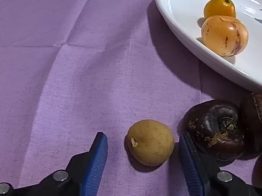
From the camera's point of view, is the small tan round fruit at (x=150, y=142) or the purple tablecloth at (x=18, y=66) farther away?
=> the purple tablecloth
Tell me the distance from the camera to the white oval plate at (x=176, y=0). Roughly is fine.
=> approx. 23 centimetres
Do you know how wide the small tan round fruit at (x=150, y=142) is? Roughly is fine.
=> approx. 3 centimetres
